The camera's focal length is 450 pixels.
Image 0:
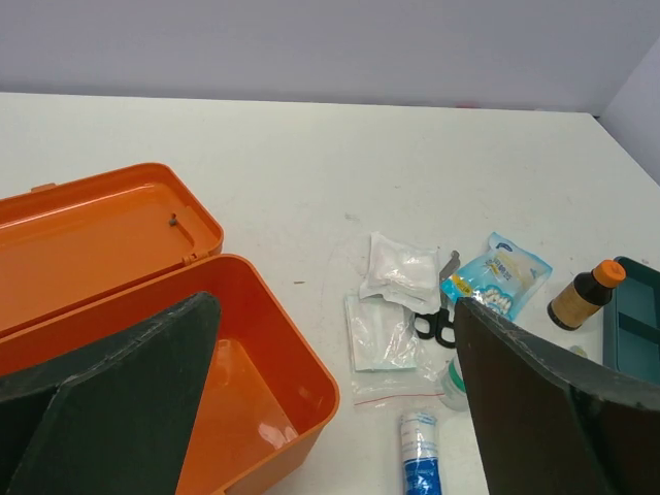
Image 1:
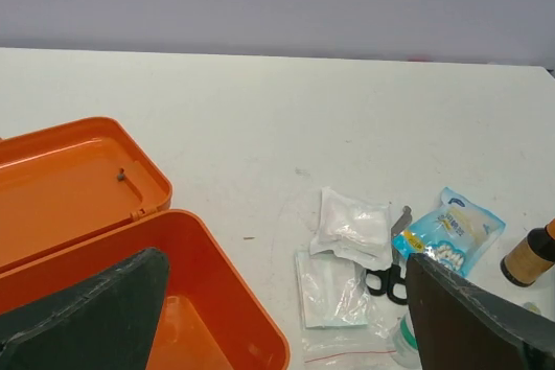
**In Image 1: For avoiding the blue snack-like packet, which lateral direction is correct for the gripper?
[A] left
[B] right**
[A]

